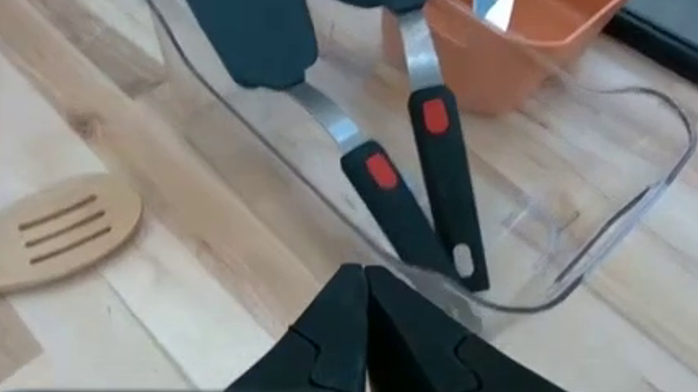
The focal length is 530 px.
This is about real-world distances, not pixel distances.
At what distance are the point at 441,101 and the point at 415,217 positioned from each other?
0.227 ft

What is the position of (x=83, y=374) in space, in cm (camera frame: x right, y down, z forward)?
(-13.0, 8.8, 25.1)

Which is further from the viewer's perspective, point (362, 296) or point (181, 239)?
point (181, 239)

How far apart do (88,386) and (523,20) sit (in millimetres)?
433

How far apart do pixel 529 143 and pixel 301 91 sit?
182mm

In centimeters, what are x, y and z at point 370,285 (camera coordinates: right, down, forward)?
(0.3, 1.6, 9.3)

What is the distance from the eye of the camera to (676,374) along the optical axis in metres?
0.30

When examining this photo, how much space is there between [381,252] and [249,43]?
14.3 centimetres

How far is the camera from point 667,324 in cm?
32.2

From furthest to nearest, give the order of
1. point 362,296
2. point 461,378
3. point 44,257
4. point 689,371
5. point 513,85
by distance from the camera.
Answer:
point 513,85 → point 689,371 → point 44,257 → point 362,296 → point 461,378

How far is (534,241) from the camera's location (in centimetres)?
34.1

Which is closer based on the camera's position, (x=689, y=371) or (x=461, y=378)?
(x=461, y=378)

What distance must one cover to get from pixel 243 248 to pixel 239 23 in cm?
12.7

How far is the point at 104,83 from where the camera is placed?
0.36 m

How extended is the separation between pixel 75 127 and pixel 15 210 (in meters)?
0.07

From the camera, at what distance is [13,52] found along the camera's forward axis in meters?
0.36

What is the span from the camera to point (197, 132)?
34.8 cm

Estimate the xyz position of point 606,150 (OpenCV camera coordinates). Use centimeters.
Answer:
(18.6, -3.3, 39.8)

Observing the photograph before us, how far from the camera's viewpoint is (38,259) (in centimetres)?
27.7

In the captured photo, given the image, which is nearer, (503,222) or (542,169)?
(503,222)

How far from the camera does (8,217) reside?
288mm

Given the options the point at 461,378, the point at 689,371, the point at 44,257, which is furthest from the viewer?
the point at 689,371

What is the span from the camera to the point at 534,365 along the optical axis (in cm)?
29.3
